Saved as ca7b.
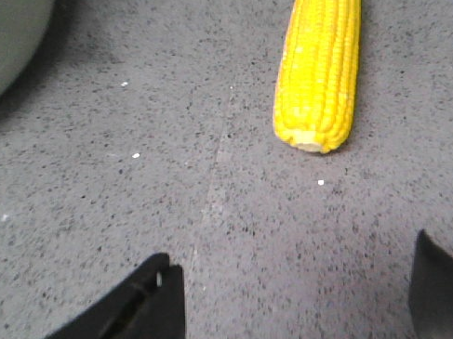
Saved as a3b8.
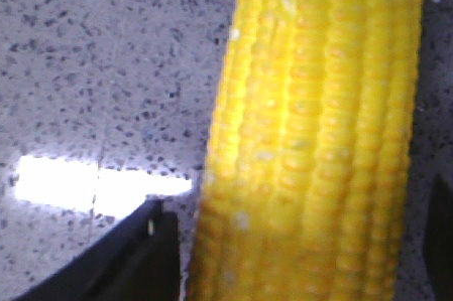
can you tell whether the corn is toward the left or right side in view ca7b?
right
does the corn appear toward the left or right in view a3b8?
right
